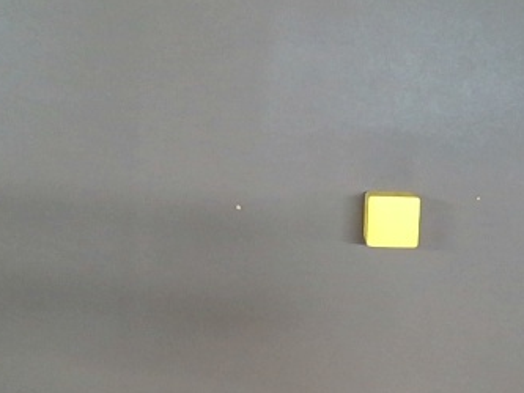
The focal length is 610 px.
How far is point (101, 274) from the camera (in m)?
0.65
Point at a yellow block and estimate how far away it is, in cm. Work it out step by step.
Pixel: (391, 213)
Edges: (364, 220), (419, 220)
Size in pixels = 419 - 364 = 55 px
Physical size ≈ 5.2 cm
Distance from the camera = focal length * physical size / size in pixels = 610 * 5.2 / 55 = 57.7 cm
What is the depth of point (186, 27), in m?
0.59
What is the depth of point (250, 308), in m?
0.66
